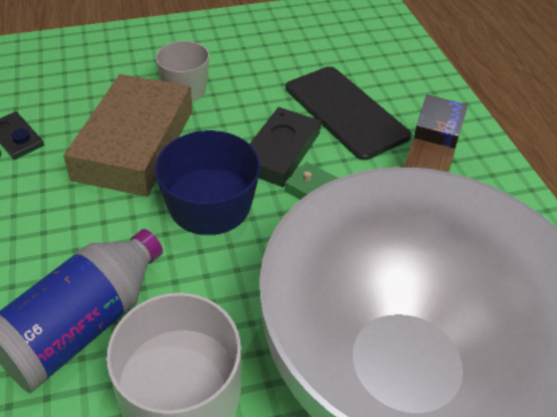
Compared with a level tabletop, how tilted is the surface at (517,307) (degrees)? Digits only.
47
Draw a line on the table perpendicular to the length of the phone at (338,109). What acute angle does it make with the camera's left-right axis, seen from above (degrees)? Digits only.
35
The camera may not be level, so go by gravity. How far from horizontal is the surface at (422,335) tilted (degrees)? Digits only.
0
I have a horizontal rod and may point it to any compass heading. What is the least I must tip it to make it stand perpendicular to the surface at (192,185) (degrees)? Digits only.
90
